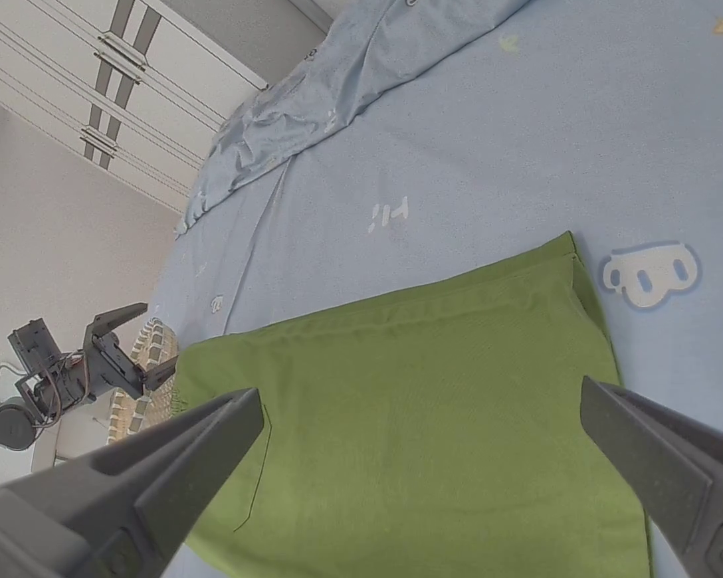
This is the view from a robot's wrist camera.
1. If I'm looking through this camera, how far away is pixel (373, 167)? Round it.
about 0.38 meters
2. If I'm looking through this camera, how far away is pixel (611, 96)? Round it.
about 0.18 meters
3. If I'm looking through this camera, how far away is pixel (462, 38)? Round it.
about 0.33 meters
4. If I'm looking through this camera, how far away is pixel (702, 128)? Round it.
about 0.13 meters
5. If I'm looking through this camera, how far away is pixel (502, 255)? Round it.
about 0.22 meters
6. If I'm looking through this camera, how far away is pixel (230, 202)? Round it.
about 0.82 meters
